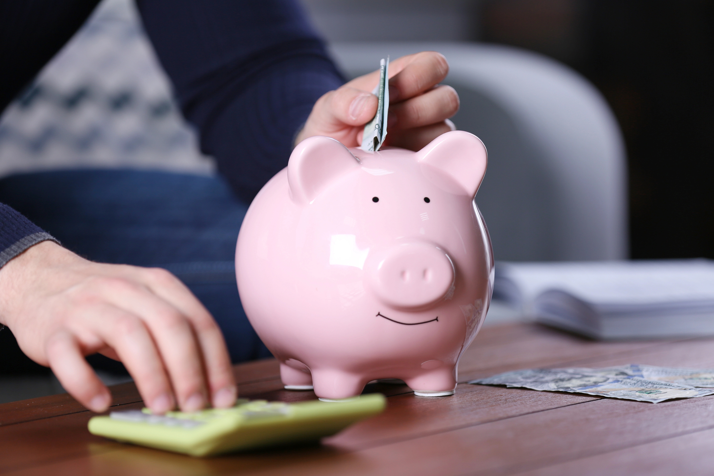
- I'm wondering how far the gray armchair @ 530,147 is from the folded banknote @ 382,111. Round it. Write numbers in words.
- Ninety-four centimetres.
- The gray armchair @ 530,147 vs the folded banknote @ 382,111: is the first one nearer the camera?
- Nope.
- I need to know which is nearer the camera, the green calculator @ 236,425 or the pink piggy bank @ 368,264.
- The green calculator.
